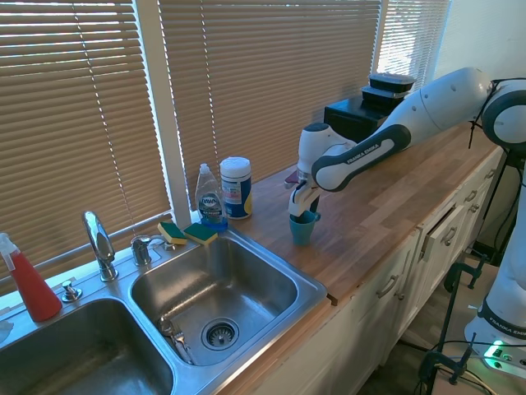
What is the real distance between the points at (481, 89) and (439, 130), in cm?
10.8
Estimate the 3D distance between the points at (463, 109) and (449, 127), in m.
0.05
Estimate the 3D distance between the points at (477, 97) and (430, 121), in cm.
9.2
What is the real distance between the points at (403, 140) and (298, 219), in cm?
42.4
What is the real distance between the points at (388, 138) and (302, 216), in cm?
38.9
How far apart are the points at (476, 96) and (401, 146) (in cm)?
16.2
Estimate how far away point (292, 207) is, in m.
0.97
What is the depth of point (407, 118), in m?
0.72
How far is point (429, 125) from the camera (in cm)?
71.0
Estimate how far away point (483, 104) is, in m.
0.66
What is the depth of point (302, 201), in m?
0.97
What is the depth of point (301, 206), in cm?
97.5
